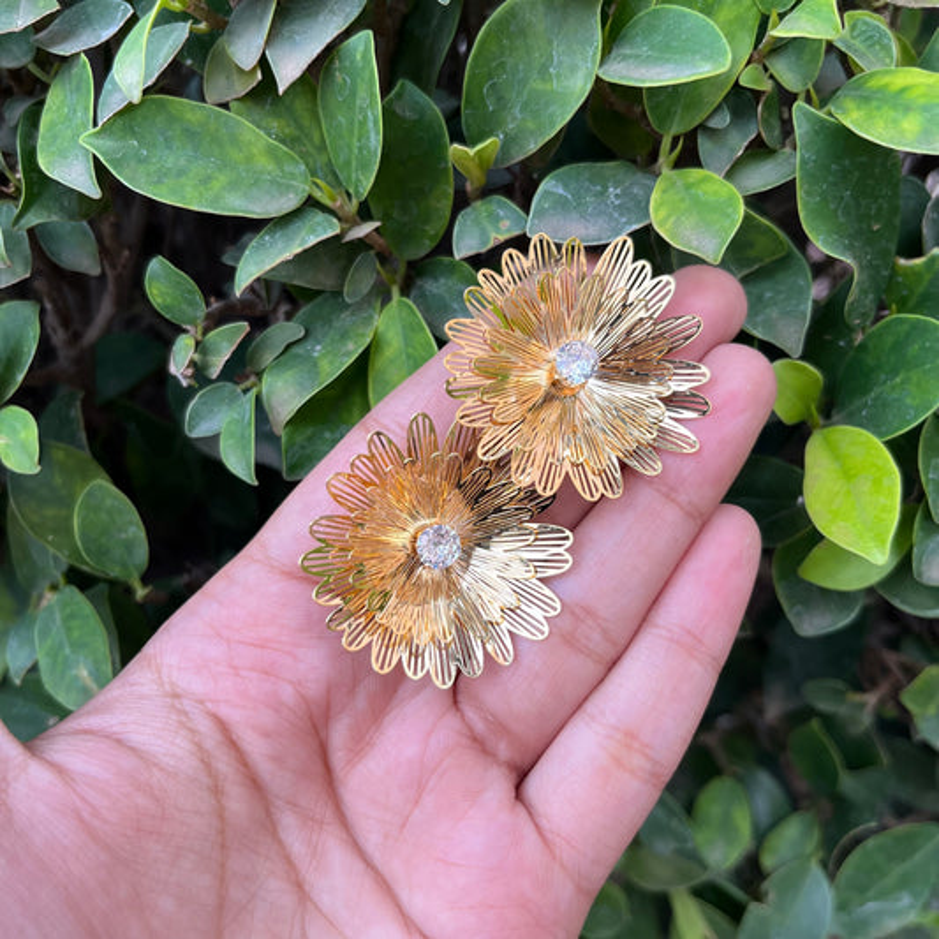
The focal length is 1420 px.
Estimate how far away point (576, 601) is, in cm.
21.8
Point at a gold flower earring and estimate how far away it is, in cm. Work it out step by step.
Location: (436, 555)
Edges: (351, 471), (541, 636)
Apparent span = √((541 − 351)² + (636 − 471)²) = 252 px
Real span ≈ 3.9 cm
Distance from the camera = focal length × real span / apparent span = 1420 × 3.9 / 252 = 22.0 cm
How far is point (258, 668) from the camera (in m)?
0.213
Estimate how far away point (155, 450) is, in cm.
26.2
